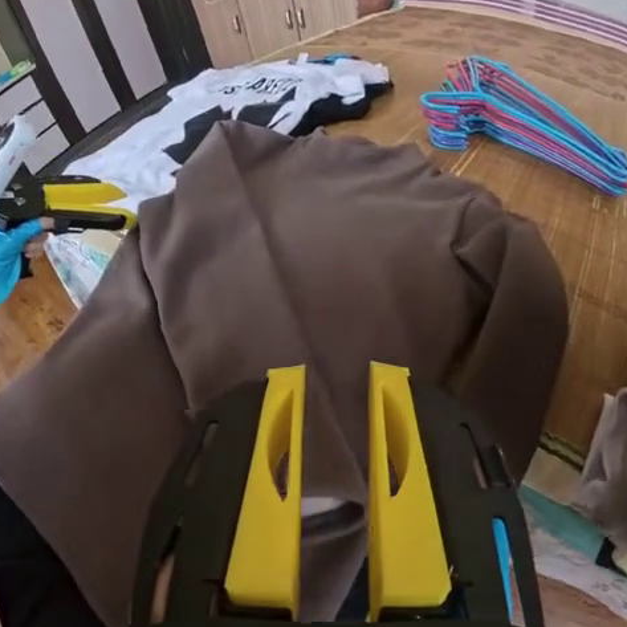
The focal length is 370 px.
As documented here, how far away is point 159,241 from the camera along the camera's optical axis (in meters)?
0.48

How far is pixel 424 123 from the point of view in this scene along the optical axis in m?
0.65

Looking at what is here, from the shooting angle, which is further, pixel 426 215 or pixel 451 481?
pixel 426 215

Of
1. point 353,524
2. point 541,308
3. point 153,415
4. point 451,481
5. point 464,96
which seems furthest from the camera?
point 464,96

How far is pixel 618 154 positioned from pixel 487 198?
0.26m

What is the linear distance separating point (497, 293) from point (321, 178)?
12.92 inches

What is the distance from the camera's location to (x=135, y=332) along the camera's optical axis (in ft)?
1.28

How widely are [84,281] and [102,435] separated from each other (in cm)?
66.3

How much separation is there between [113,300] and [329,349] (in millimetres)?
291

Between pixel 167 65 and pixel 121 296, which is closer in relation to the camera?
pixel 121 296

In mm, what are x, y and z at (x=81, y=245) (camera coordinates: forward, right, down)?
(611, -423, -136)

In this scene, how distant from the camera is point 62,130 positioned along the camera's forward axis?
2.46 meters

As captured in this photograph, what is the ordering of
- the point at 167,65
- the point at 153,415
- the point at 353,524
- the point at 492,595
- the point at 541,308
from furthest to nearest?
the point at 167,65 → the point at 153,415 → the point at 541,308 → the point at 353,524 → the point at 492,595

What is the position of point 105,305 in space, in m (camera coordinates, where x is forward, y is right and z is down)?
(0.433, -0.263, -0.018)

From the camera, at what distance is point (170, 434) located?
0.31 m

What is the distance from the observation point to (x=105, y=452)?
0.29m

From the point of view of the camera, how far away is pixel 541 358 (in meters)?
0.26

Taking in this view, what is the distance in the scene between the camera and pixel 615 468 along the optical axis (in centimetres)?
22.1

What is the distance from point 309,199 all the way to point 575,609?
3.306ft

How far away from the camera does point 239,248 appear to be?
1.447 feet

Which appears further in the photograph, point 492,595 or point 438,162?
point 438,162

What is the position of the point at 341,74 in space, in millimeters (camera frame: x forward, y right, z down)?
(726, 52, -518)

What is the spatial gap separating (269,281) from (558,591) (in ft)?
2.96
